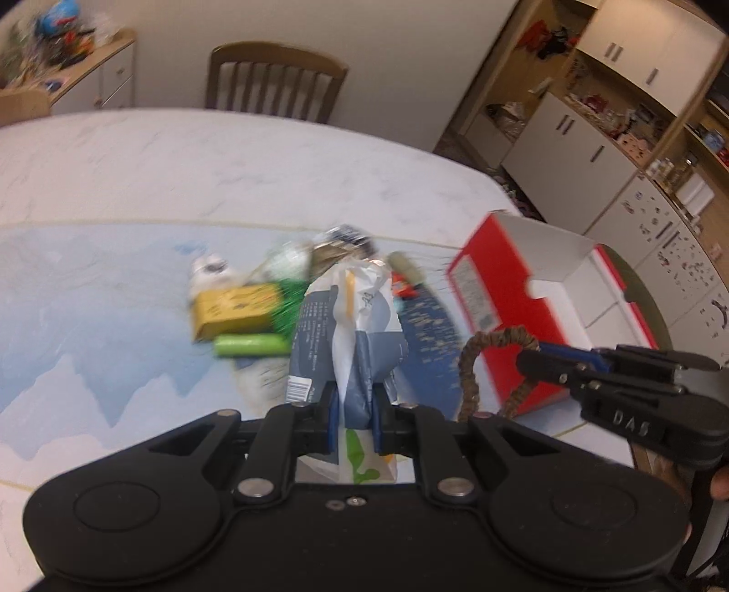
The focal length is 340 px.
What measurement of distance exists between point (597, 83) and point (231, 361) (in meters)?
2.940

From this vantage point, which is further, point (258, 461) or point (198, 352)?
point (198, 352)

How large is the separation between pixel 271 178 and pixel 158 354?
0.279 m

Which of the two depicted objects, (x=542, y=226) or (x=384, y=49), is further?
(x=384, y=49)

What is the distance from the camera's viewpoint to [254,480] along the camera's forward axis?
0.201ft

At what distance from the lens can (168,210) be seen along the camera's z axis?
0.334 metres

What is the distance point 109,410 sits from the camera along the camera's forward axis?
20.4 centimetres

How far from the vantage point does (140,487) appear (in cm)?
5.1

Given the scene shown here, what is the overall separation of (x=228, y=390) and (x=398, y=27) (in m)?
1.239

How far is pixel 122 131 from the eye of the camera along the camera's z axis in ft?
1.277

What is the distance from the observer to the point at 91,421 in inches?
7.58

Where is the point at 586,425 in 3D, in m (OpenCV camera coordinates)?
(0.303, 0.152, 0.357)

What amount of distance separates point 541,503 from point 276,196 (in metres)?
0.419

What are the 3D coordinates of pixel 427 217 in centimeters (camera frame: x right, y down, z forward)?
(10.4, -13.7, 48.6)

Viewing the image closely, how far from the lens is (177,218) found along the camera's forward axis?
33.1 centimetres

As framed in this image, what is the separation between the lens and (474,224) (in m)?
0.526

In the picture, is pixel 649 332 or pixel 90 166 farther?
pixel 649 332

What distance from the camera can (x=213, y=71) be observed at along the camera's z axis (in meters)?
0.772

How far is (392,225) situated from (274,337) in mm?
247

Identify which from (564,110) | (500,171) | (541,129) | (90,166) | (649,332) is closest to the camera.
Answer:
(90,166)

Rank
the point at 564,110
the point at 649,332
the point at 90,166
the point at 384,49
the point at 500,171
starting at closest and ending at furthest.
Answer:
1. the point at 90,166
2. the point at 649,332
3. the point at 384,49
4. the point at 564,110
5. the point at 500,171

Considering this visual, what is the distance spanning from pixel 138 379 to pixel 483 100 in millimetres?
3240

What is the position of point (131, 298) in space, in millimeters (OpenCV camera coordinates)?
(-207, -11, 262)
